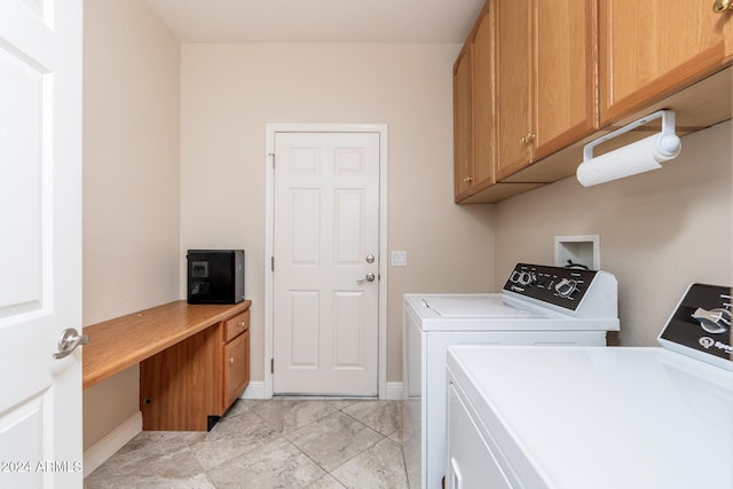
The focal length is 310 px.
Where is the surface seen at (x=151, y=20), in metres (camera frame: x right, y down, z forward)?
(-1.45, -1.52, 2.11)

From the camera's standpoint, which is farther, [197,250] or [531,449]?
[197,250]

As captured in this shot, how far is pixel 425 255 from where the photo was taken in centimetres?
248

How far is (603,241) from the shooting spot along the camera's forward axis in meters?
1.33

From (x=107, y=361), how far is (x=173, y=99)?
1999 mm

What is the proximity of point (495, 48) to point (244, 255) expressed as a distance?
212cm

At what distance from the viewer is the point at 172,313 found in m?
1.99

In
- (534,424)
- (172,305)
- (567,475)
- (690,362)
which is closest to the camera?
(567,475)

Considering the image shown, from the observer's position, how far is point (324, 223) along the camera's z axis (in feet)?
8.07

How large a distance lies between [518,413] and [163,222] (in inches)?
96.6

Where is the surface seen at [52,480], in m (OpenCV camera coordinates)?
(-0.85, 0.64, 0.84)

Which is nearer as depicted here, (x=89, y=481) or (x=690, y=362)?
(x=690, y=362)

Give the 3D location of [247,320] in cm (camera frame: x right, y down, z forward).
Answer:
(-91, 58, 238)

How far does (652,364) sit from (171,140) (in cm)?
289

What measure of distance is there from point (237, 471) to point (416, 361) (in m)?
1.15

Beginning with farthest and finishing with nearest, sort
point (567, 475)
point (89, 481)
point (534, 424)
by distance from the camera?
point (89, 481) > point (534, 424) > point (567, 475)

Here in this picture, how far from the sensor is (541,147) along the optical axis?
119 cm

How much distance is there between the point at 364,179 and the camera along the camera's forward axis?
2.46m

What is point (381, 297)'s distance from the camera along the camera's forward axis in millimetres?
2449

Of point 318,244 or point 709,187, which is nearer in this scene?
point 709,187

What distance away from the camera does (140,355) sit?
128cm

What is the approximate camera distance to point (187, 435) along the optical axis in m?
1.95

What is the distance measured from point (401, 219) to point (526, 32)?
1425mm
